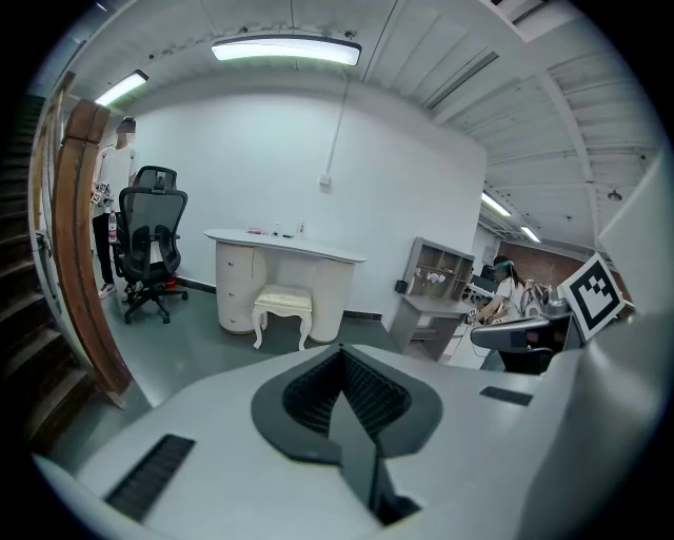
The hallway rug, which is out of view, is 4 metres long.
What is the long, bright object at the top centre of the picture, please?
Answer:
A ceiling light
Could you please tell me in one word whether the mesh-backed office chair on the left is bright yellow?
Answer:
Black
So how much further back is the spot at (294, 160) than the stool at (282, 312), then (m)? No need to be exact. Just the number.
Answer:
0.3
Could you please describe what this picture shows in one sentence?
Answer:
A wide-angle view from a gripper shows an indoor room with a white wall, a curved desk with a small stool, a black office chair, wooden stairs on the left, and people on both sides.
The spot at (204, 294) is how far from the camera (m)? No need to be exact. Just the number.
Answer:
1.4
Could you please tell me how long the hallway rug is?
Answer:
4 metres
